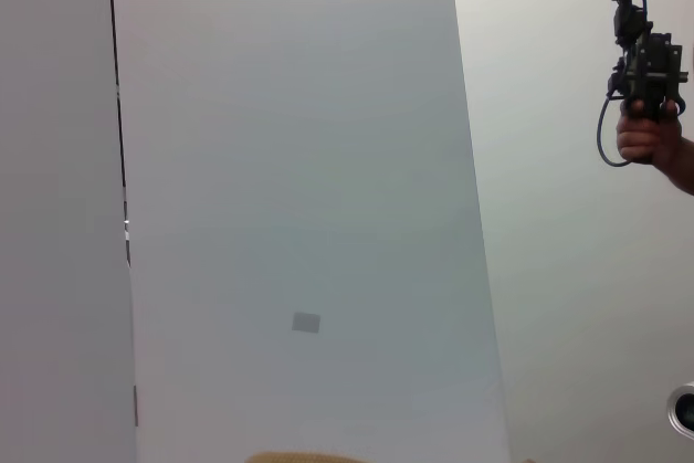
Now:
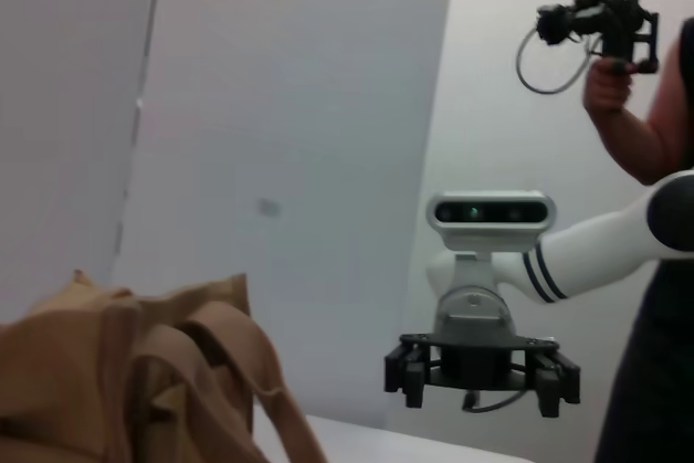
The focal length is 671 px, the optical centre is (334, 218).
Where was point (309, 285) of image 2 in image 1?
[381, 410]
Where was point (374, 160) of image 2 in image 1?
[420, 238]
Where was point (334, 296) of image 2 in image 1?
[414, 417]
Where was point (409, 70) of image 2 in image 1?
[435, 123]
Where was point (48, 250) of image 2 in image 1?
[47, 450]
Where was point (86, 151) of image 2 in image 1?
[73, 312]
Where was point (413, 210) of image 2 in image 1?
[484, 286]
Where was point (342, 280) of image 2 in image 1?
[419, 394]
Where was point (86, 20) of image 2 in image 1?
[43, 155]
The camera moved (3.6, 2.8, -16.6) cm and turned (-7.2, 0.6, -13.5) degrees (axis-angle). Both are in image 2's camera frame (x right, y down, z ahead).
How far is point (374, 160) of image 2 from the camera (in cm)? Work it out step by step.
Match in image 1: (420, 238)
Lens distortion: small
Without the rotation = (420, 238) rotated by (7.2, -0.6, 13.5) degrees = (416, 173)
Parallax in x = 416 - 374 = 42 px
Pixels from centre = 416 - 334 = 82 px
Depth = (focal length * move right - pixels from centre * move ahead) / parallax = (671 * 3.6 - 82 * (-16.6)) / 42 = (2415.6 - (-1361.2)) / 42 = 3776.8 / 42 = 89.9 cm
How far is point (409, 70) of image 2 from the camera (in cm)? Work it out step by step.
Match in image 1: (435, 123)
Lens distortion: small
Without the rotation = (435, 123) rotated by (7.2, -0.6, 13.5) degrees = (460, 62)
Parallax in x = 460 - 409 = 51 px
Pixels from centre = 460 - 334 = 126 px
Depth = (focal length * move right - pixels from centre * move ahead) / parallax = (671 * 3.6 - 126 * (-16.6)) / 51 = (2415.6 - (-2091.6)) / 51 = 4507.2 / 51 = 88.4 cm
